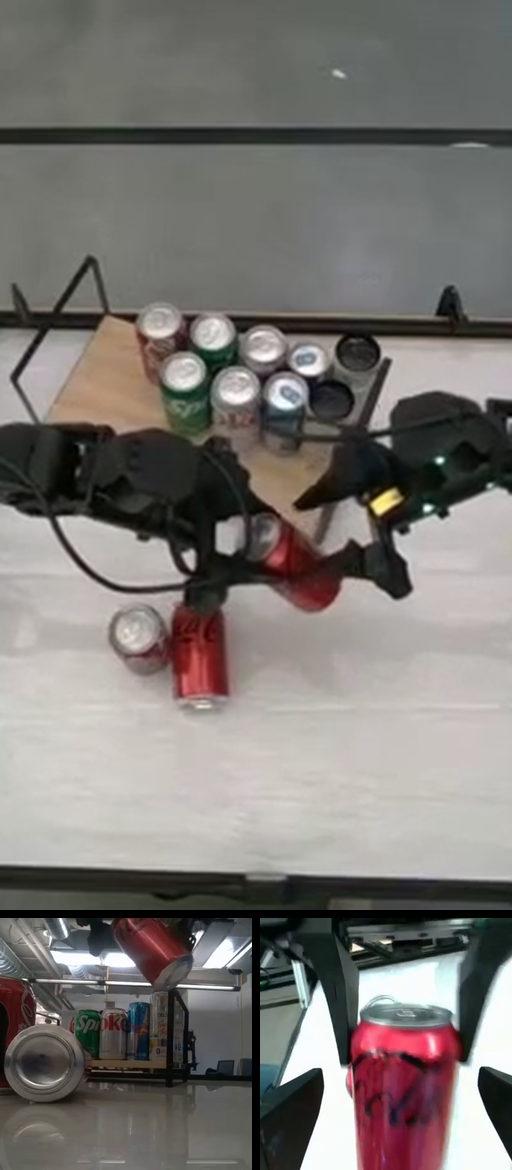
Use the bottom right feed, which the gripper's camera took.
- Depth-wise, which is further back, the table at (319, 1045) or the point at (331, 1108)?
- Measured from the camera, the farther of the table at (319, 1045) and the point at (331, 1108) is the table at (319, 1045).
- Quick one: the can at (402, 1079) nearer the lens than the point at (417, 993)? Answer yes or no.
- Yes
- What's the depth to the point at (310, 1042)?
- Measured from the camera, the point at (310, 1042) is 51.0 cm away.
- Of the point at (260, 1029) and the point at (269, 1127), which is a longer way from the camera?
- Between the point at (260, 1029) and the point at (269, 1127), the one lying at greater depth is the point at (260, 1029).
